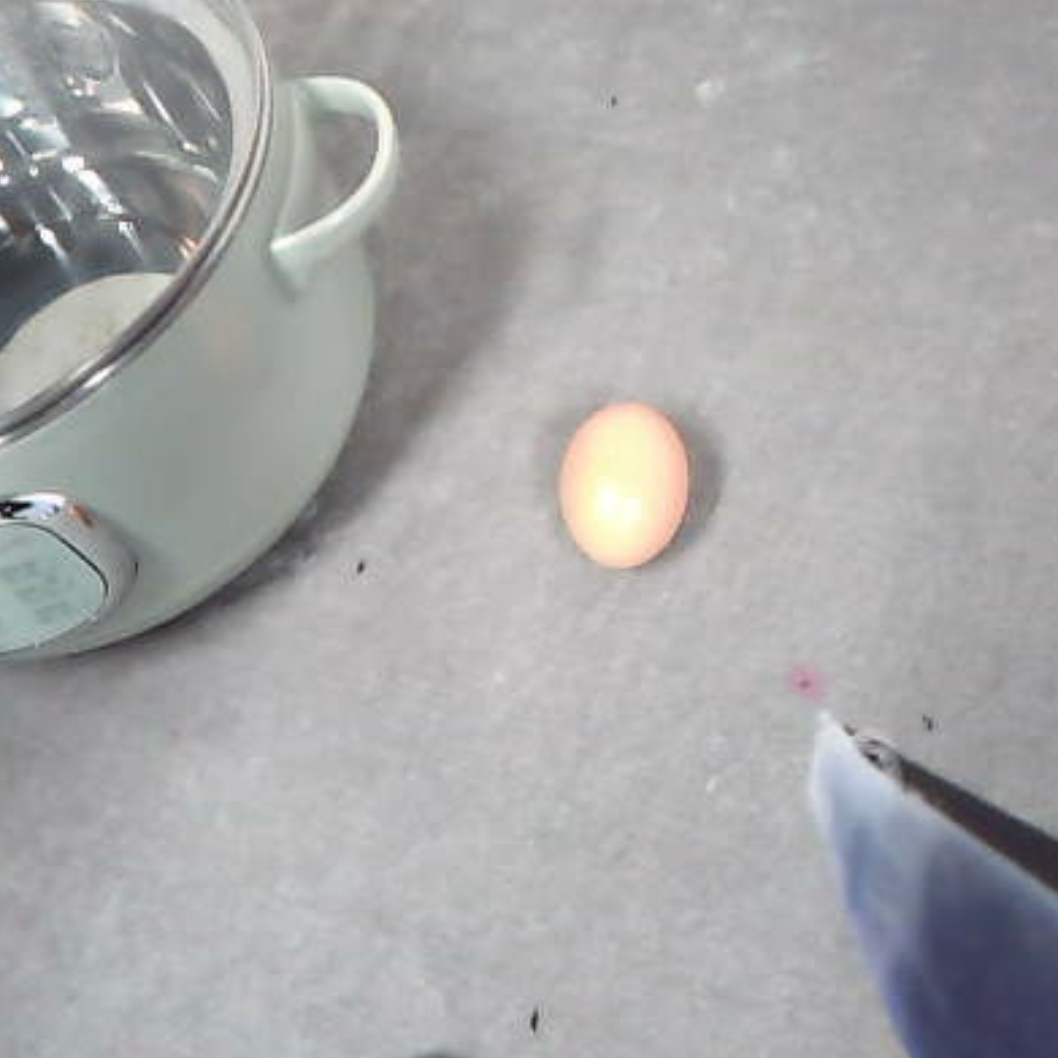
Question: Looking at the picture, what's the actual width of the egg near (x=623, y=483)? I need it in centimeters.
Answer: I'd put it at 4.3 cm.

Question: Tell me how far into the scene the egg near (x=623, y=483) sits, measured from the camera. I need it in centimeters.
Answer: About 39.3 cm from the camera.

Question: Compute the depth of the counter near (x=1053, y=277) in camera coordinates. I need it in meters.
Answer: I'd say 0.432 m.

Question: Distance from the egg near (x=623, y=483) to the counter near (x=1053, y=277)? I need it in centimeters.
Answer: About 17.8 cm, straight-line.

